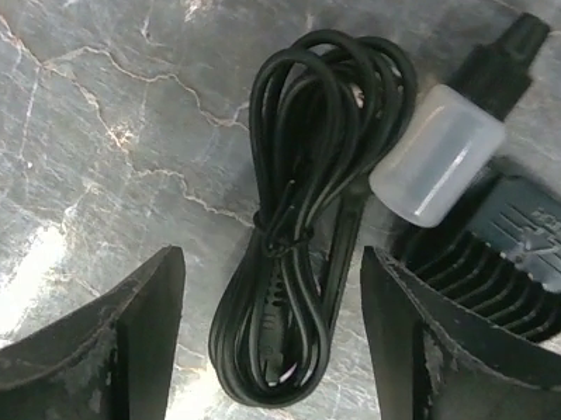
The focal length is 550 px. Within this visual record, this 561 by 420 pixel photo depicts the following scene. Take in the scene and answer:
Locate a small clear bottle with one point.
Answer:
[442, 162]

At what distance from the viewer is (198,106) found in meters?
0.150

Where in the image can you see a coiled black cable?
(322, 127)

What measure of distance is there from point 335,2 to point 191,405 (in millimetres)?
139

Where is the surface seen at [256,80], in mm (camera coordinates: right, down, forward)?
(-6, -32, 133)

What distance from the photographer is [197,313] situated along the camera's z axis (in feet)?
0.580

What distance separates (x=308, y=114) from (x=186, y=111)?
0.037m

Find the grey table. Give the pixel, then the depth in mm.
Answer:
(42, 30), 147 mm

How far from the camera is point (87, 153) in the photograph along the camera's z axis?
16.0 centimetres

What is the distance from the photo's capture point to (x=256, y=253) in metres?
0.148

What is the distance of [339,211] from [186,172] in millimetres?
45

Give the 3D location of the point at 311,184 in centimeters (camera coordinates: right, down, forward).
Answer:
(0.8, -0.6, 13.6)

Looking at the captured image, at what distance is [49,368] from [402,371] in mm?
63

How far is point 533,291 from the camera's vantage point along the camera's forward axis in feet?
0.480

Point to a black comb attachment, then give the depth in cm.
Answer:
[519, 253], 14.4 cm

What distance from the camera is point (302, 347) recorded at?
15.8cm

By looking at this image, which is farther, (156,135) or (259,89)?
(156,135)

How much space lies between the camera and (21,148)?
162 millimetres

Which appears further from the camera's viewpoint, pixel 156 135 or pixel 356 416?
pixel 356 416

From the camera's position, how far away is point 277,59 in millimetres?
128

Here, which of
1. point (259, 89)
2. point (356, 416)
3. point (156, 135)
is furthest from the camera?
point (356, 416)
